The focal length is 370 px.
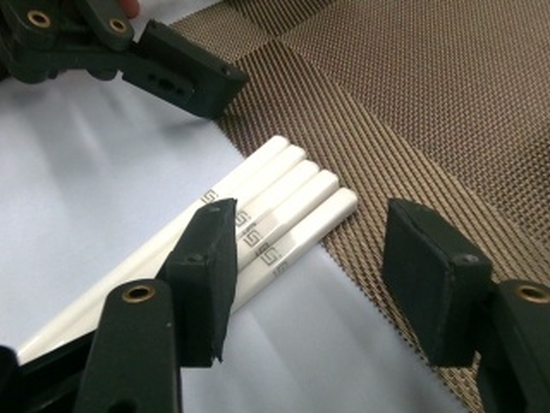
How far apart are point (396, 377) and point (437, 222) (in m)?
0.043

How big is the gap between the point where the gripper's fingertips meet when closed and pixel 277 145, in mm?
33

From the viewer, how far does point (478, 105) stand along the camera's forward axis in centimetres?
13.5

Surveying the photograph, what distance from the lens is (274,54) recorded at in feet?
0.557

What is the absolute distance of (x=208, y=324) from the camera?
2.68 inches

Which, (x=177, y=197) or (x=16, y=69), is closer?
(x=16, y=69)

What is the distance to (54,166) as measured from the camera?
0.152 metres

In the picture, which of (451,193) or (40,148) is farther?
(40,148)

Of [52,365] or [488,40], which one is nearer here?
[52,365]

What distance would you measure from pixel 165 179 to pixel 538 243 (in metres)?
0.123

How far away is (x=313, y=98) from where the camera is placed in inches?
5.88

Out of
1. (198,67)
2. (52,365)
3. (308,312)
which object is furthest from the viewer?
(198,67)

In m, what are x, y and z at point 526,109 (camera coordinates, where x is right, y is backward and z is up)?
(0.090, -0.132, 0.035)

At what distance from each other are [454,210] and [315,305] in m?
0.052

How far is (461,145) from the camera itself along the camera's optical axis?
12.7cm

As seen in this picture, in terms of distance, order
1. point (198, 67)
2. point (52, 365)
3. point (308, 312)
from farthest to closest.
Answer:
point (198, 67)
point (308, 312)
point (52, 365)

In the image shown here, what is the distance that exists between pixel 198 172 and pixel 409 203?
0.080m

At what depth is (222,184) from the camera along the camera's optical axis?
0.124 m

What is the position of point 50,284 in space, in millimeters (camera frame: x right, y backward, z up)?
(-73, -122, -25)

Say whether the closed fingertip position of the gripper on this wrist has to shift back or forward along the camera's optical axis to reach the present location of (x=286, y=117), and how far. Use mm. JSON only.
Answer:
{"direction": "forward", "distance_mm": 34}

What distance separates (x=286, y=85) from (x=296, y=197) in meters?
0.062

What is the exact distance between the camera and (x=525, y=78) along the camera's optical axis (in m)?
0.139

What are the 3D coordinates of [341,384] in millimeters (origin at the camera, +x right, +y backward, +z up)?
(17, -94, -45)

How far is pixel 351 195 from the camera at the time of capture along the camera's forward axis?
11.5 cm

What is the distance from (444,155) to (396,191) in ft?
0.074

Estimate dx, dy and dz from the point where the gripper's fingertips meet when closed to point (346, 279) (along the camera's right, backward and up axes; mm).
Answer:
(10, 4, -15)

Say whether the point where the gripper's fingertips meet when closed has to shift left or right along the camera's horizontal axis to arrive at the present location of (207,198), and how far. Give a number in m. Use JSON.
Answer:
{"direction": "left", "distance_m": 0.033}
